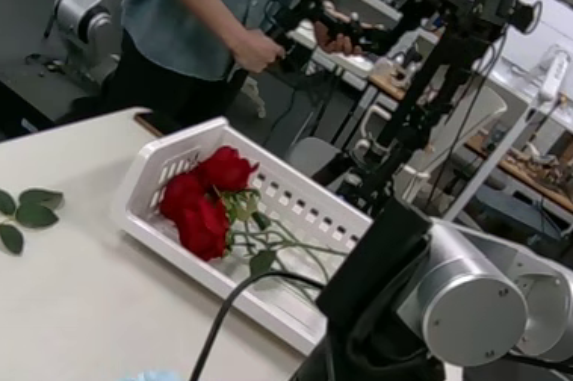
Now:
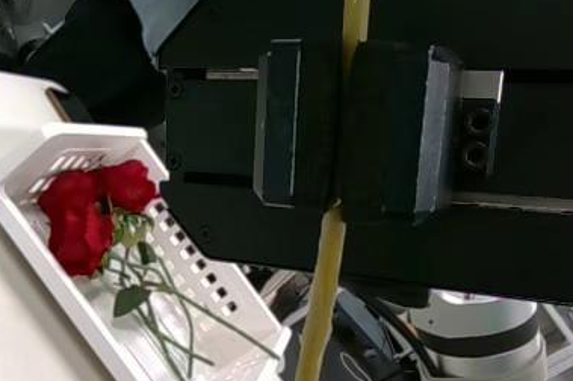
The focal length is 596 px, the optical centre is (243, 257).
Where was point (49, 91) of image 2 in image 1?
[136, 116]
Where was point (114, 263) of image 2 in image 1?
[238, 238]
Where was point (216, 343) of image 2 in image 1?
hidden
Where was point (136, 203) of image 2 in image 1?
[238, 182]
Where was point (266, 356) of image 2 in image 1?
hidden
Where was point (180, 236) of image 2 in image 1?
[288, 195]
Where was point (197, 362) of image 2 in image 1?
hidden
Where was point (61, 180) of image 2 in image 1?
[171, 187]
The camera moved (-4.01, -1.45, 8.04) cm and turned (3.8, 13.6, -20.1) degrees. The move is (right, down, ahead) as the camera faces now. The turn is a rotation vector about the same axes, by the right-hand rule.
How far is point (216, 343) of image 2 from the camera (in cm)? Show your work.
Match in image 1: hidden, so can't triangulate
Estimated depth ≈ 84.7 cm
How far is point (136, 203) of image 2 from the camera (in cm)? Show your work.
Match in image 1: (238, 182)
Lens distortion: small
Without the rotation = (238, 182) rotated by (-3.8, -13.6, 20.1) degrees = (117, 198)
Parallax in x = 117 − 136 = -19 px
Pixels from centre = 117 − 243 = -126 px
Depth = (focal length × move right − pixels from centre × move ahead) ÷ parallax = (596 × (-4.01) − (-126) × 8.04) ÷ (-19) = (-2389.96 − (-1013.04)) ÷ (-19) = -1376.92 ÷ (-19) = 72.5 cm
